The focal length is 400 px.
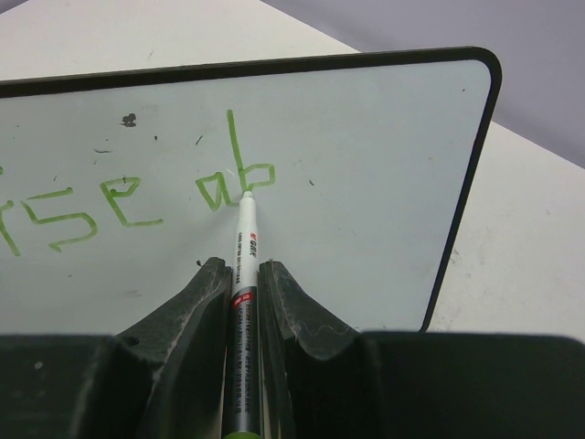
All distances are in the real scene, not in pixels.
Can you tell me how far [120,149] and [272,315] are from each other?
0.113 metres

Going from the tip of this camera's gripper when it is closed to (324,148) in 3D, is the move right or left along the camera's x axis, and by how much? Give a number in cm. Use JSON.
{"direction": "right", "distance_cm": 3.4}

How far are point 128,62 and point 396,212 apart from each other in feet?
1.258

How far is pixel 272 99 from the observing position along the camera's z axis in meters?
0.173

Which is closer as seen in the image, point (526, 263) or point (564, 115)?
point (526, 263)

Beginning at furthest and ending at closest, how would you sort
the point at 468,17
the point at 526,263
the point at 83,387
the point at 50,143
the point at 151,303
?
the point at 468,17, the point at 526,263, the point at 151,303, the point at 50,143, the point at 83,387

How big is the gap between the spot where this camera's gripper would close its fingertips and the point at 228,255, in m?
0.063

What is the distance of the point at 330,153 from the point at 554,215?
34.8cm

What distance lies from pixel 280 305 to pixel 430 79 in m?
0.145

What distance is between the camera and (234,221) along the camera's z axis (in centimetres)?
19.9

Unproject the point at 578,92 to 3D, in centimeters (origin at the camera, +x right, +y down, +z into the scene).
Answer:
(30.5, -13.6, 45.5)

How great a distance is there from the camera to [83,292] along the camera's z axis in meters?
0.195

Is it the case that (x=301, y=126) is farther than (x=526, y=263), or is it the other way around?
(x=526, y=263)

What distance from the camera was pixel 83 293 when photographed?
0.195 meters

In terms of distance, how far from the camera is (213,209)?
0.632ft

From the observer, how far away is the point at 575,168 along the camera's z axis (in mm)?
478

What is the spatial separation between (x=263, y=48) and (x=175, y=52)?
111 millimetres

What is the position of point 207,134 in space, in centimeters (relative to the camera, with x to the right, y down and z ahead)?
(-3.8, -3.7, 17.2)

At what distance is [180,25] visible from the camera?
0.503m

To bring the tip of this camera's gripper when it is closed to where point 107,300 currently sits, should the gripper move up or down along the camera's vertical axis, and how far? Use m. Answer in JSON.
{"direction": "down", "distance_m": 0.025}

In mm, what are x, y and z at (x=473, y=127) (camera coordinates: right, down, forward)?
(91, -47, 211)

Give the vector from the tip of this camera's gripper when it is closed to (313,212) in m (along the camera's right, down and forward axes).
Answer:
(0.029, -0.022, 0.062)

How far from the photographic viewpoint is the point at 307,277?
233mm

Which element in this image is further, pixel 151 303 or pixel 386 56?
pixel 151 303

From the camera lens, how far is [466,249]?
0.394 m

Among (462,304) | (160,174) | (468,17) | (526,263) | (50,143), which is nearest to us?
(50,143)

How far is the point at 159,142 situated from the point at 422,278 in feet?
0.601
